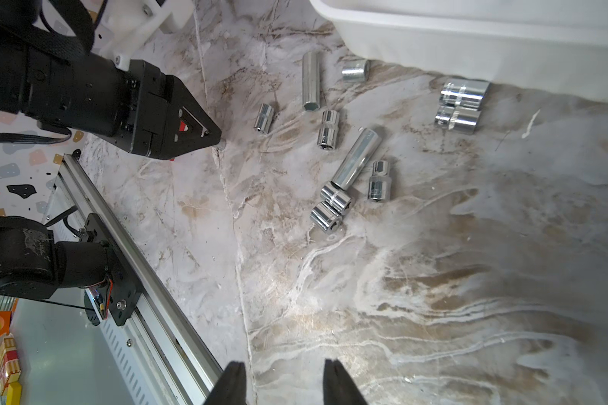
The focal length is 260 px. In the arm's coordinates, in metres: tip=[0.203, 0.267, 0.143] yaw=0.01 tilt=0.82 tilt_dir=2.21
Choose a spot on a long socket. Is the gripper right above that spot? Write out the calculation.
Long socket: pixel (365, 145)
Spot straight below the gripper: (374, 321)
Error right in the image ≈ 0.004 m
Error up in the image ≈ 0.130 m
Image right, in the arm's axes = (cos(yaw), sin(yaw)) = (cos(0.01), sin(0.01)) = (1.000, 0.010)
Image up, in the arm's axes = (-sin(yaw), cos(yaw)) = (-0.010, 1.000)
Move = error right · image right + error up · image up = 0.004 · (1.000, 0.010) + 0.130 · (-0.010, 1.000) = (0.003, 0.130) m
Goal = tip + move = (0.203, 0.267) + (0.003, 0.130) = (0.206, 0.397) m
Distance to move = √(0.003² + 0.130²) = 0.130 m
Lined up (within 0.02 m)? 0.130 ≥ 0.02, so no
